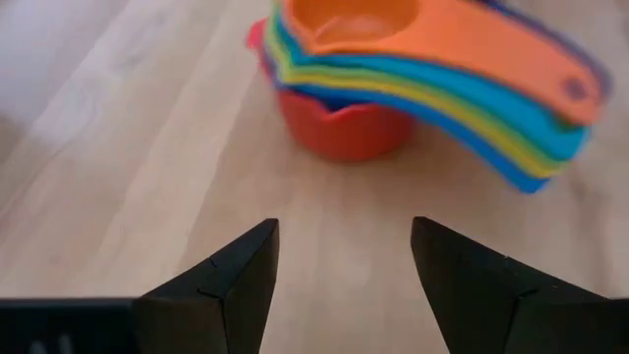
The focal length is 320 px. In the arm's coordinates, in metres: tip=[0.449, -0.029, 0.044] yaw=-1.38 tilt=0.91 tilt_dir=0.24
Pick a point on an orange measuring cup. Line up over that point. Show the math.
Orange measuring cup: pixel (453, 32)
Spot straight below the gripper: (344, 273)
Error right in the image ≈ 0.043 m
Error up in the image ≈ 0.067 m
Image right, in the arm's axes = (cos(yaw), sin(yaw)) = (cos(-1.38), sin(-1.38)) = (0.190, -0.982)
Image up, in the arm's axes = (-sin(yaw), cos(yaw)) = (0.982, 0.190)
Move = error right × image right + error up × image up = 0.043 × (0.190, -0.982) + 0.067 × (0.982, 0.190) = (0.074, -0.029) m
Target = tip + move = (0.449, -0.029) + (0.074, -0.029) = (0.523, -0.058) m
Distance to move = √(0.074² + (-0.029)²) = 0.079 m
Already lined up (within 0.02 m)? 0.079 ≥ 0.02, so no
